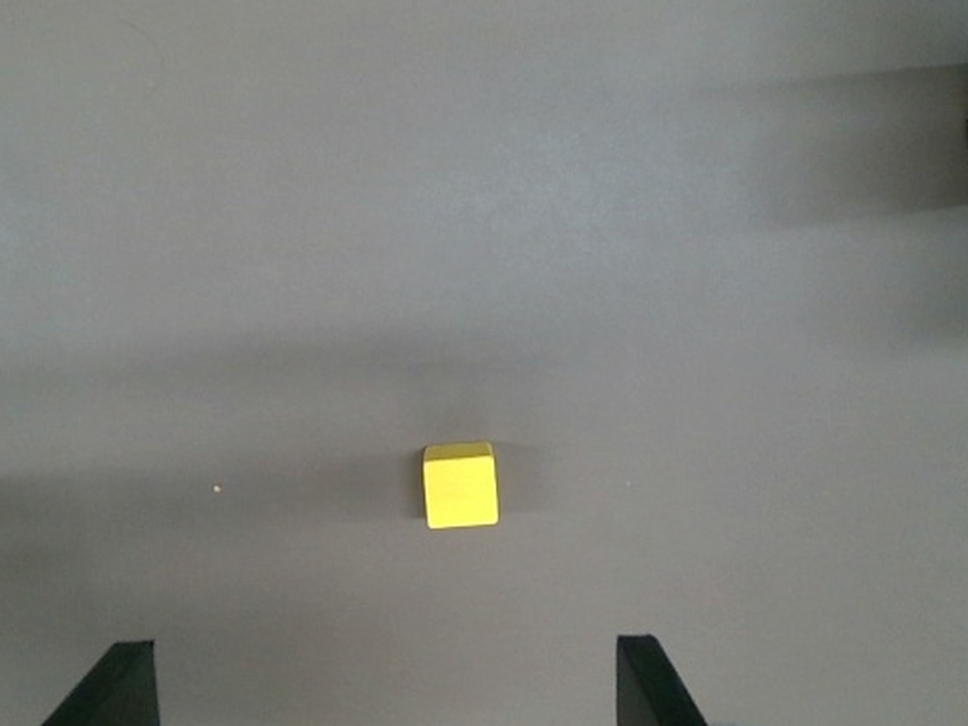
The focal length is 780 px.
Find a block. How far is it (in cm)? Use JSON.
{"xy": [458, 482], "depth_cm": 54.6}
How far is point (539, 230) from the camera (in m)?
0.56
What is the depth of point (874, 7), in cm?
53.7
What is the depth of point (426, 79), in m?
0.55
